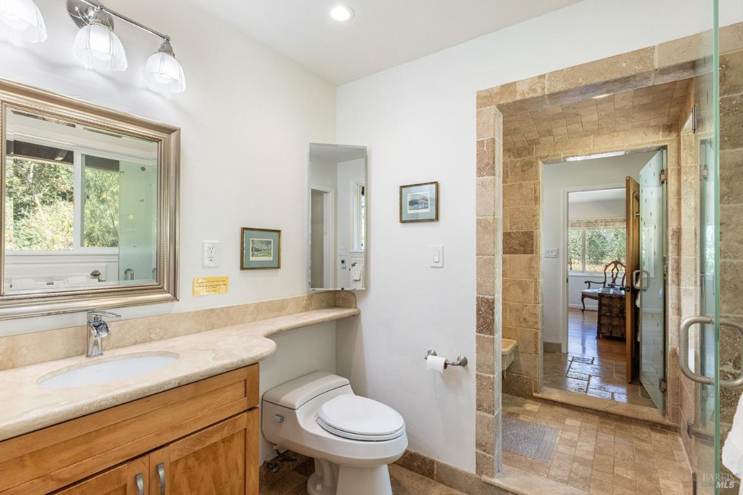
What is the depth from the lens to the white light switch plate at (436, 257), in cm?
205.3
